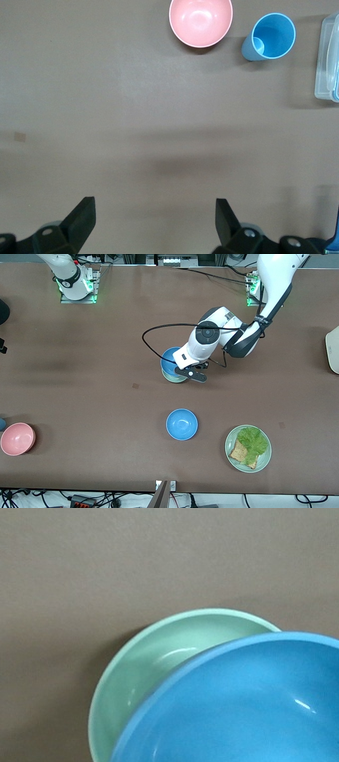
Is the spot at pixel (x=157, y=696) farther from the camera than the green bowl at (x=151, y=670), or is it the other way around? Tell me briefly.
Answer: The green bowl at (x=151, y=670) is farther.
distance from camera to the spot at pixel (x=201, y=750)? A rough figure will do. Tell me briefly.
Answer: I'd say 0.17 metres.
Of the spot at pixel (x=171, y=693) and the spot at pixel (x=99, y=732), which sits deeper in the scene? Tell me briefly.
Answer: Looks like the spot at pixel (x=99, y=732).
